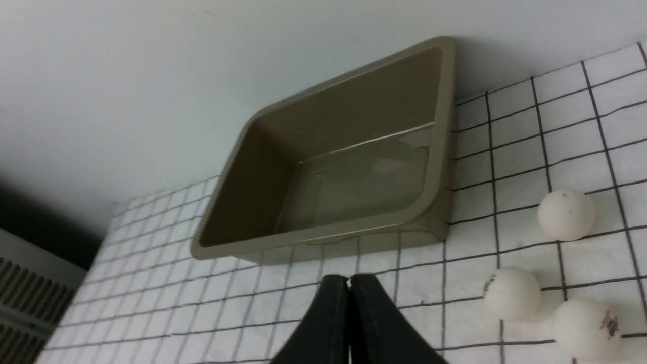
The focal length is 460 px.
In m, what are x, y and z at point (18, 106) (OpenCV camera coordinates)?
(-0.488, -0.129, 0.713)

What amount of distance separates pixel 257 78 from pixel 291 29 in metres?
0.095

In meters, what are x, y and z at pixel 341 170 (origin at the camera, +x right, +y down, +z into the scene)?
(0.010, -0.026, 0.583)

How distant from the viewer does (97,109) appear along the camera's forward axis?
686mm

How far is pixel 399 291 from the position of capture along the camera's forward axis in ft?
1.409

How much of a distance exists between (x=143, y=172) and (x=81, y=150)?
106 millimetres

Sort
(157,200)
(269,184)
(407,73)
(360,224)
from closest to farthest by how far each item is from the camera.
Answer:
(360,224) → (407,73) → (269,184) → (157,200)

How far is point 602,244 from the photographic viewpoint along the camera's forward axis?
0.349 meters

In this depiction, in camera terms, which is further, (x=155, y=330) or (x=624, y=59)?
(x=155, y=330)

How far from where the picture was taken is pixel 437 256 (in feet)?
1.406

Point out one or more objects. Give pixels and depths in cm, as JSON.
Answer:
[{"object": "box", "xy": [323, 237], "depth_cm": 39.8}, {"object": "slatted grille", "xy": [25, 283], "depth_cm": 97.5}]

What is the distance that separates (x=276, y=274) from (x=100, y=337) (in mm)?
345

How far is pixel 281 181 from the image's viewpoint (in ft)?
2.033

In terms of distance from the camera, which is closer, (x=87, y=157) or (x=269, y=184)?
(x=269, y=184)

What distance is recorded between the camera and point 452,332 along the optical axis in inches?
14.78

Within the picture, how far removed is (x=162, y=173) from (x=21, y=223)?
57.3 centimetres

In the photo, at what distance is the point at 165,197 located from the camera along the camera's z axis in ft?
2.819

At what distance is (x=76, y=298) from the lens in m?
0.831
